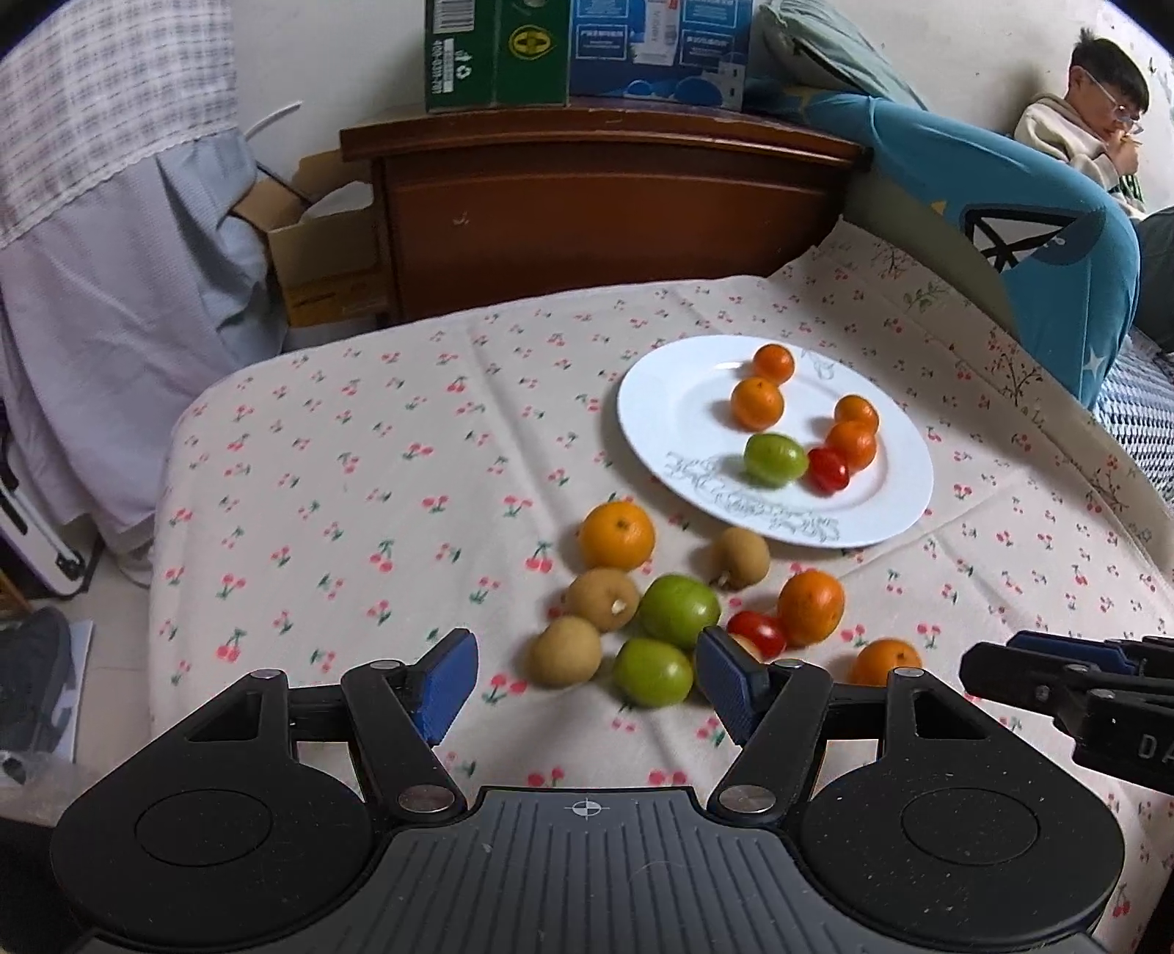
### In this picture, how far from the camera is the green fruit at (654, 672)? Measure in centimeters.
19.6 centimeters.

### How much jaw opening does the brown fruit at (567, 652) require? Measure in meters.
0.029 meters.

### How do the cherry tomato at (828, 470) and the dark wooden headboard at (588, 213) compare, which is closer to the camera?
The cherry tomato.

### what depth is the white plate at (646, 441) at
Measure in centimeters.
29.8 centimeters.

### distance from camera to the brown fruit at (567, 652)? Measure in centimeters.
20.1 centimeters.

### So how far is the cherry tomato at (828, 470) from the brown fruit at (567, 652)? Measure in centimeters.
17.9 centimeters.

